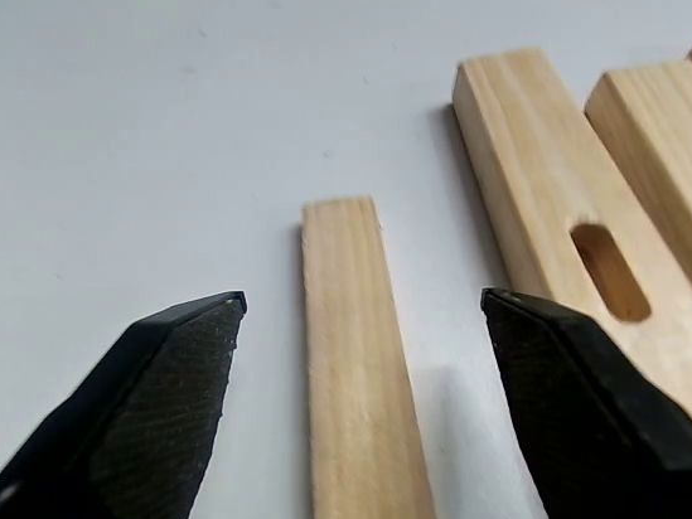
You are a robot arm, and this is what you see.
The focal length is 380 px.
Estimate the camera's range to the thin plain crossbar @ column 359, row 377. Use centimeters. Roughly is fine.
about 10 cm
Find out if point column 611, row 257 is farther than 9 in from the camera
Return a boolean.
false
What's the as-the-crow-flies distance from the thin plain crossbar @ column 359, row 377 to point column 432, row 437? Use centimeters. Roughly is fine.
about 2 cm
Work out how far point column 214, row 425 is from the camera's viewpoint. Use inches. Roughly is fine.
about 4 in
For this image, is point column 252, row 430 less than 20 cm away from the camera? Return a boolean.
true
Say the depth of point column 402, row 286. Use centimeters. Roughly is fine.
about 12 cm
